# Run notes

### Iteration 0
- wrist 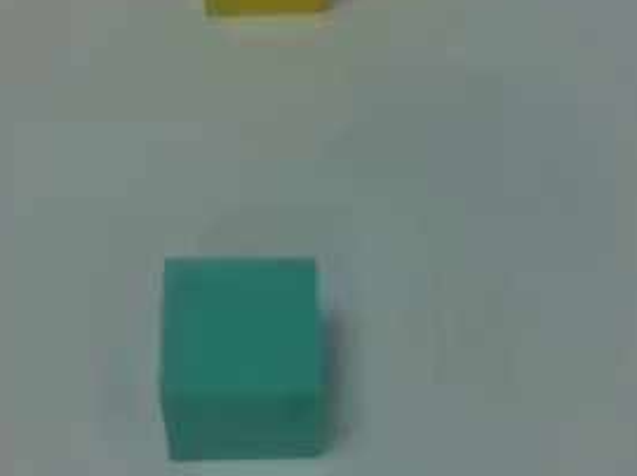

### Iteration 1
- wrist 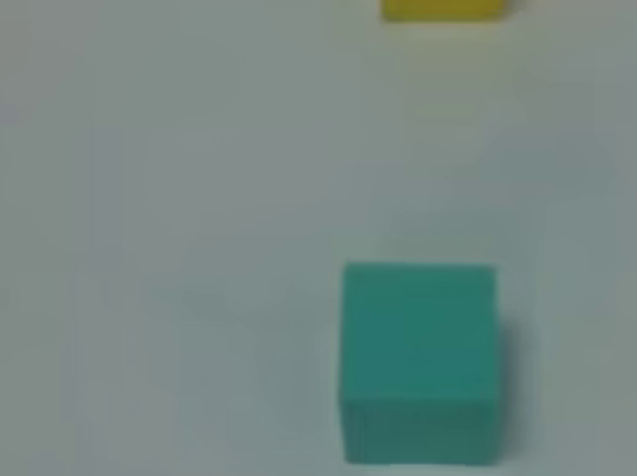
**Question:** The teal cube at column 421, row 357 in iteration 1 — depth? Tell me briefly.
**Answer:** Roughly 36.0 centimeters from the viewpoint.


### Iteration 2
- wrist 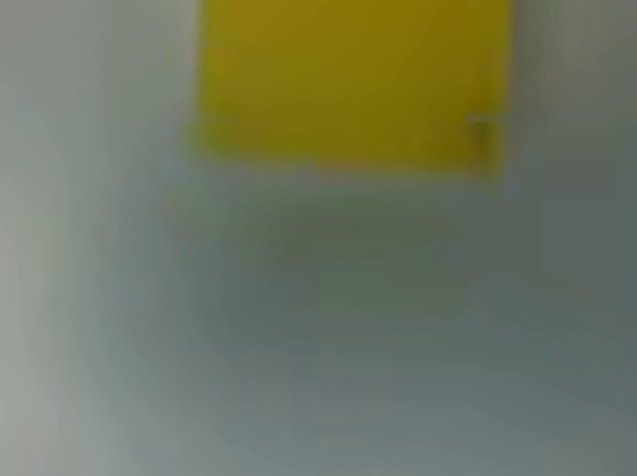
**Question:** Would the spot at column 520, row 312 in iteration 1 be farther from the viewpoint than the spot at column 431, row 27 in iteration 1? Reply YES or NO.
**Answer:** NO.


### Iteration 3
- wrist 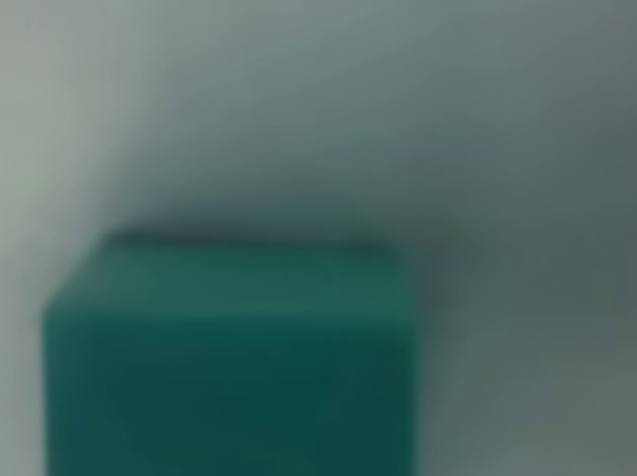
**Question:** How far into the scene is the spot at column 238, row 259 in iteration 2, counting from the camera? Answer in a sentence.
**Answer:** The camera is 22.2 centimeters from the spot at column 238, row 259 in iteration 2.

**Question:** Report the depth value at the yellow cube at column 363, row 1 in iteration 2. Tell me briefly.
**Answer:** Maybe 18.3 centimeters.

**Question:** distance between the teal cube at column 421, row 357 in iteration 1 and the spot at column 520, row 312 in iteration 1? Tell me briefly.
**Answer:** Close to 5.6 centimeters.

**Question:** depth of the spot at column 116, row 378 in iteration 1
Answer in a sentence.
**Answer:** The camera is 40.1 centimeters from the spot at column 116, row 378 in iteration 1.

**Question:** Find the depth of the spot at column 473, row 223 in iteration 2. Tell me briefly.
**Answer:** About 22.3 centimeters.

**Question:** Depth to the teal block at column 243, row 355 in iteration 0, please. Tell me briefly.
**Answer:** About 35.8 centimeters from the camera.

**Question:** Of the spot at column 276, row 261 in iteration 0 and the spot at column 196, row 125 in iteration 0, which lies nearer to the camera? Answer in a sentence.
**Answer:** The spot at column 276, row 261 in iteration 0 is nearer the lens.

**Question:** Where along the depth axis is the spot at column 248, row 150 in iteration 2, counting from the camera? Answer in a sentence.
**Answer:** The depth is 18.6 centimeters.

